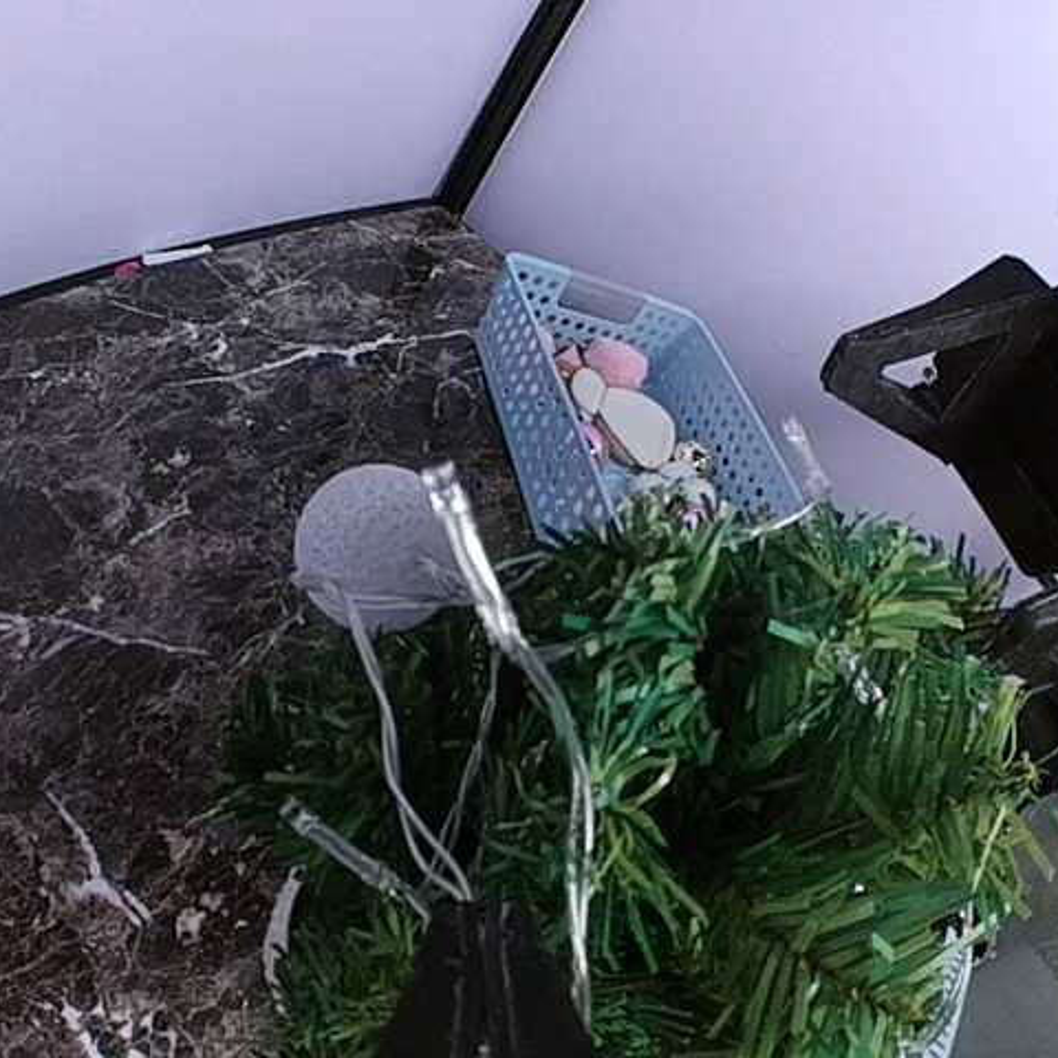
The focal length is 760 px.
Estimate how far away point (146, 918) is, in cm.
26.9
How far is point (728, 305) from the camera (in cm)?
70.9
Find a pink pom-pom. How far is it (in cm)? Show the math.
Position in the image: (620, 362)
Edges: (596, 340), (639, 384)
Span in pixels = √((639 - 596)² + (384 - 340)²) = 62 px
Real span ≈ 5.3 cm
Depth = focal length · real span / span in pixels = 760 · 5.3 / 62 = 65.0 cm
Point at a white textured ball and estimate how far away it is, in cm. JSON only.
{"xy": [369, 538], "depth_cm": 20.9}
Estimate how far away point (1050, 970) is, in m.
0.467
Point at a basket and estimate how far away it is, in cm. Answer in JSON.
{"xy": [702, 380], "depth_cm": 64.1}
